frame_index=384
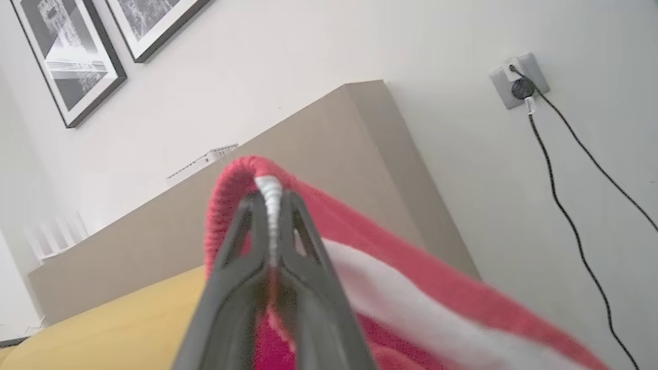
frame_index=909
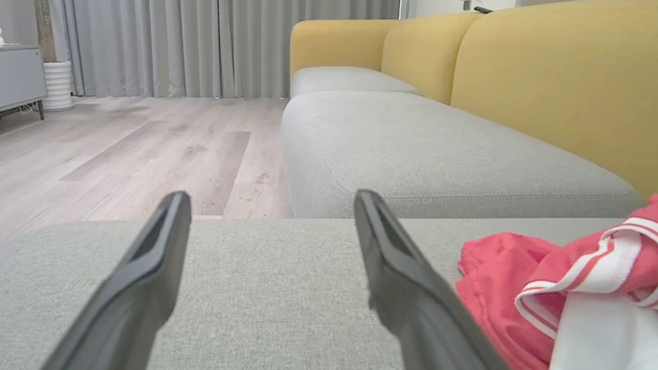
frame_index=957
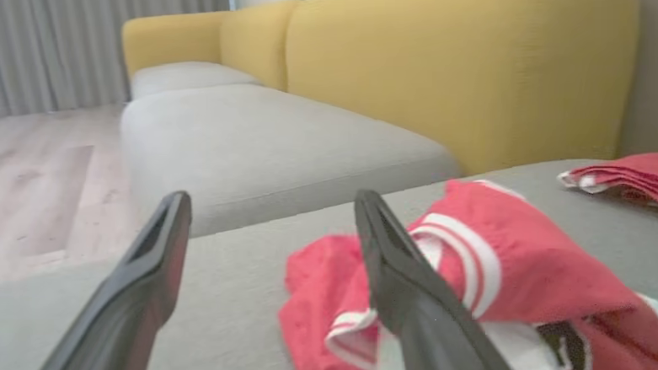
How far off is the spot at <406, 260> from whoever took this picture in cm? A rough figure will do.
8
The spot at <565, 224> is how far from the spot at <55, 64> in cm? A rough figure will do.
365
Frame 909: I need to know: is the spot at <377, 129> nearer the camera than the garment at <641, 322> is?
No
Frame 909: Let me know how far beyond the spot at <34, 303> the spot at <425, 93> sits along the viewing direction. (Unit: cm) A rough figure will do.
168
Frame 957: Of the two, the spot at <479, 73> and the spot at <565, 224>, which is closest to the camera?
spot at <565, 224>
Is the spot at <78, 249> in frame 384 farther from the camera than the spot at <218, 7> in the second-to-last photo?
No
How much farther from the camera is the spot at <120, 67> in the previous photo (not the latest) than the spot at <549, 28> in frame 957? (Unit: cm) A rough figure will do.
273
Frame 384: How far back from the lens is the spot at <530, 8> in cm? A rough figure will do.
89
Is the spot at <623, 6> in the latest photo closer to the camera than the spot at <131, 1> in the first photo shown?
Yes
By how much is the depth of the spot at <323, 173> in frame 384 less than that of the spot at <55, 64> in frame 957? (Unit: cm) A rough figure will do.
212
